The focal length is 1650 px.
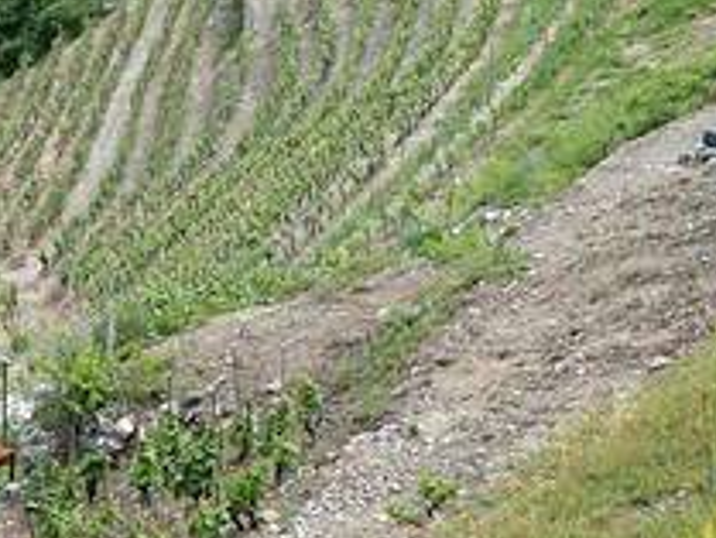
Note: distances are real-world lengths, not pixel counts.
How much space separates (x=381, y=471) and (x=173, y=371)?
4.30 meters

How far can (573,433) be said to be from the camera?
38.2 feet

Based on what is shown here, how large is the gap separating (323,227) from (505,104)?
3526mm

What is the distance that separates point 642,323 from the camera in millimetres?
13487

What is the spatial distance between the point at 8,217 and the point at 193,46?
8.05 m

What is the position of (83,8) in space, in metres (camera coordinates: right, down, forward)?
(-7.61, -7.26, 45.37)

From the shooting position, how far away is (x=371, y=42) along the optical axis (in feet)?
105

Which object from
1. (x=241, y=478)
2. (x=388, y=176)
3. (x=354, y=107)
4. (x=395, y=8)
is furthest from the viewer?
(x=395, y=8)

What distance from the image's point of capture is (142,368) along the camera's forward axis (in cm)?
1661

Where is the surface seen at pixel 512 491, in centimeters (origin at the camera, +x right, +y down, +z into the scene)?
(99, 146, 1116)

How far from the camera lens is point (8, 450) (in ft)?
51.2

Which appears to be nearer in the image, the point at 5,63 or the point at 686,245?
the point at 686,245

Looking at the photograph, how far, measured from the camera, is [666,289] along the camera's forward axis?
1391 cm

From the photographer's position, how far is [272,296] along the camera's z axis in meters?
18.7

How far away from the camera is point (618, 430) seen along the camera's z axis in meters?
11.1

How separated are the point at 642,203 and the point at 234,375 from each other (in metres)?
4.29

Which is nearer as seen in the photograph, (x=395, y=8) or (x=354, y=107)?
(x=354, y=107)

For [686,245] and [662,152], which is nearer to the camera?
[686,245]

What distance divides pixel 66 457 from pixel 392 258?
14.5 ft

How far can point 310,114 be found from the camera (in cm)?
2950

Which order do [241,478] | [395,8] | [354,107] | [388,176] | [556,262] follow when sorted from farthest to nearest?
[395,8]
[354,107]
[388,176]
[556,262]
[241,478]

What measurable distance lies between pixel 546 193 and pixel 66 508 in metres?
7.26

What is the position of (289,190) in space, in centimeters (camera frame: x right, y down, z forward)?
(-105, -120, 2531)
